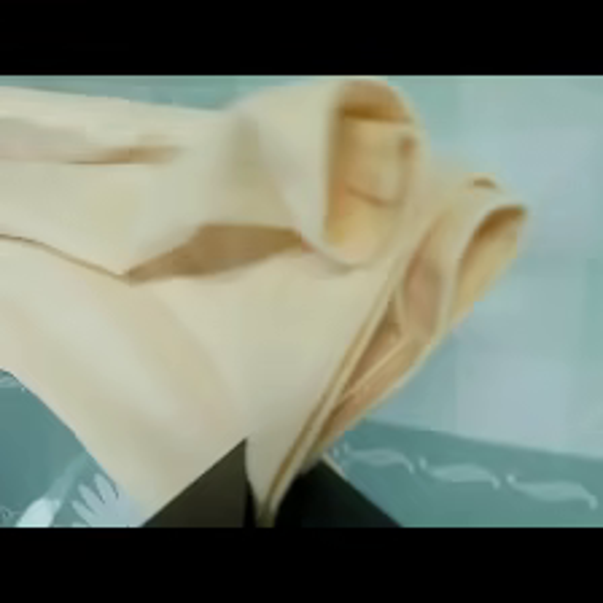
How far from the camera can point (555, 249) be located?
202mm

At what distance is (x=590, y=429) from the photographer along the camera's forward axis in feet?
0.751

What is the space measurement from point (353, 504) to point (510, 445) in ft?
0.433

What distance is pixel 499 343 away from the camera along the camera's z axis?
22.9 centimetres

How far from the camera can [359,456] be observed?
0.288 m

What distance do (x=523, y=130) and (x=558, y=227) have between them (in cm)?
3.3

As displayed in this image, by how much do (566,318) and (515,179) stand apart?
0.053m

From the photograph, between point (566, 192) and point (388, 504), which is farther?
point (388, 504)

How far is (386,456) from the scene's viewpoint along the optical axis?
28.1cm

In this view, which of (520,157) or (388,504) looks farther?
(388,504)

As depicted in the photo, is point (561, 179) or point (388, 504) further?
point (388, 504)

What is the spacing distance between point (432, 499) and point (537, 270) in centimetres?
11.9

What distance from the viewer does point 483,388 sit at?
24.2 centimetres

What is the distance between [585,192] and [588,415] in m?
0.085

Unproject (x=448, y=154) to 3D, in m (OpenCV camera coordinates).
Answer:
(0.062, -0.060, 0.204)

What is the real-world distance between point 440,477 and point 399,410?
0.118 ft

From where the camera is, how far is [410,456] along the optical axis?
0.274 meters

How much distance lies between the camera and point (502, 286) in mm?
218

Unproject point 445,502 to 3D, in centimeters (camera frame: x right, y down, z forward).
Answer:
(8.2, 7.4, 27.5)

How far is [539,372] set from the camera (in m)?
0.228

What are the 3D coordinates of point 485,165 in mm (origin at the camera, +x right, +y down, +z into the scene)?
(73, -55, 200)
